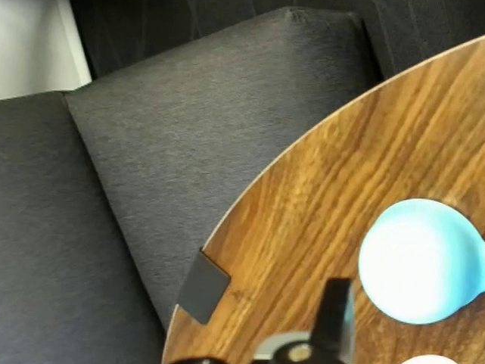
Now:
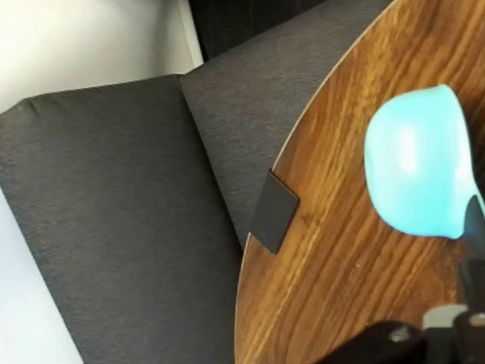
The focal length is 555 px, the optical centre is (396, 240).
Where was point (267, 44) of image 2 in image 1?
[165, 67]
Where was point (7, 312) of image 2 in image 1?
out of view
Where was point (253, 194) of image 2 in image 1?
[151, 219]
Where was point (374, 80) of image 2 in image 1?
[306, 182]
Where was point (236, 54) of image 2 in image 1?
[131, 75]
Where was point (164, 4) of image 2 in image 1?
[44, 13]
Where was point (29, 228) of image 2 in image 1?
out of view
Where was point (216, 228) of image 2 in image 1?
[110, 255]
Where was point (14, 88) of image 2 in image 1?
out of view
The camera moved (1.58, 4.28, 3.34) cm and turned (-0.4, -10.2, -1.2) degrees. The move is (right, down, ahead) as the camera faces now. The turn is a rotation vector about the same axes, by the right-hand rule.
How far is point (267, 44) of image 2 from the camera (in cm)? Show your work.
Match in image 1: (165, 67)
Lens distortion: small
With the camera's turn undone = (165, 67) rotated by (0.4, 10.2, 1.2) degrees = (277, 69)
Parallax in y = 69 - 44 = 25 px
Pixels from centre = 69 - 240 = -171 px
Depth = (focal length · move down - pixels from centre · move ahead) / parallax = (555 · 4.28 - (-171) · 3.34) / 25 = (2375.4 - (-571.14)) / 25 = 2946.54 / 25 = 117.9 cm
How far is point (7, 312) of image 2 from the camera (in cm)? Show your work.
Match in image 1: out of view, so can't triangulate
Depth by eye ≈ 135.2 cm
